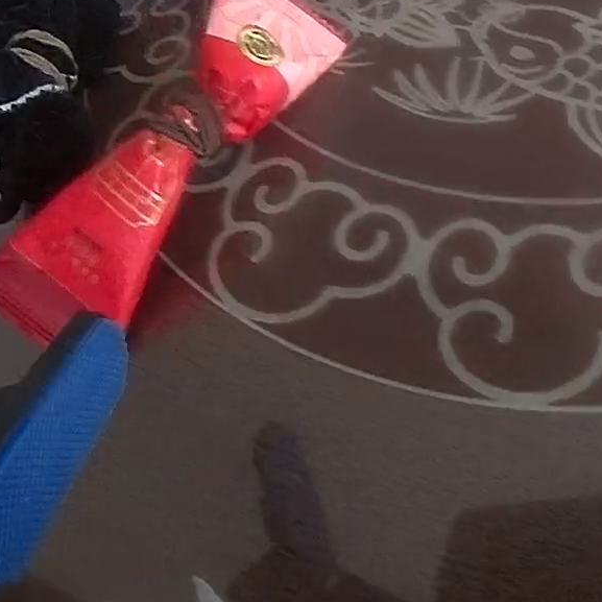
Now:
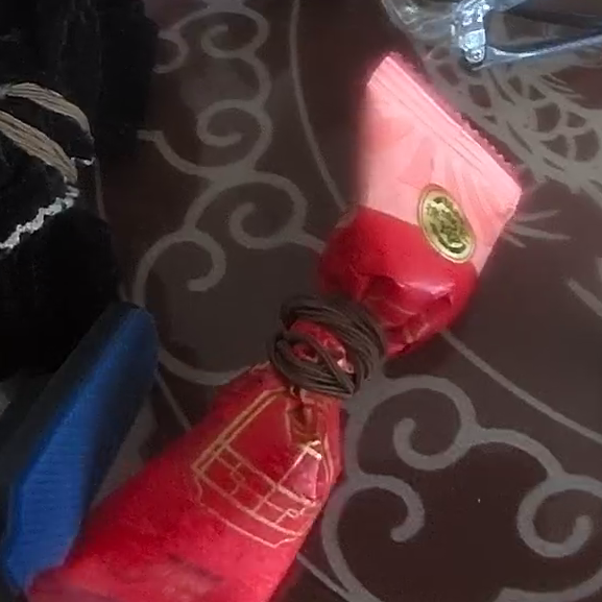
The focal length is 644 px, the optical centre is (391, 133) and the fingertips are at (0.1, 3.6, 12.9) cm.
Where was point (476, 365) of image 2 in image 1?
[305, 144]
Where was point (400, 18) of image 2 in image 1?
out of view
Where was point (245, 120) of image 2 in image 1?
[175, 45]
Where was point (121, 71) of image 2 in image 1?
[92, 24]
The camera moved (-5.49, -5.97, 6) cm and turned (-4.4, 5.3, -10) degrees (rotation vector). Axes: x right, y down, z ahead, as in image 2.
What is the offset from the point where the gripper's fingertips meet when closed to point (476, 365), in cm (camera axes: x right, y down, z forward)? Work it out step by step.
Match in image 1: (305, 144)
Lens distortion: noticeable, but triangulation still works here
Corrected for the turn = (305, 144) rotated by (4.4, -5.3, 10) degrees = (247, 74)
Shift in y = 74 − 365 = -291 px
Pixels from centre = 74 − 133 = -59 px
Depth = (focal length × move down − pixels from centre × move ahead) ÷ shift = (644 × (-5.97) − (-59) × 6) ÷ (-291) = (-3844.68 − (-354)) ÷ (-291) = -3490.68 ÷ (-291) = 12.0 cm
Right of the camera ≈ 1.7 cm
Down from the camera ≈ 4.6 cm
From the fingertips = (right, down, depth) − fingertips = (1.7, 4.6, 12.0) − (0.1, 3.6, 12.9) = (1.6, 1.0, -0.9) cm
Would the fingertips close on that exact spot? yes
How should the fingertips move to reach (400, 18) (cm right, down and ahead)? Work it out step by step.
Match in image 1: out of view, so can't triangulate
Depth by eye ≈ 14.4 cm
Right of the camera = (x − centre x) × depth ÷ focal length = (400 − 391) × 14.4 ÷ 644 = 0.2 cm
Down from the camera = (y − centre y) × depth ÷ focal length = (18 − 133) × 14.4 ÷ 644 = -2.6 cm
From the fingertips = (right, down, depth) − fingertips = (0.2, -2.6, 14.4) − (0.1, 3.6, 12.9) = (0.1, -6.2, 1.5) cm
Would the fingertips close on that exact spot? no
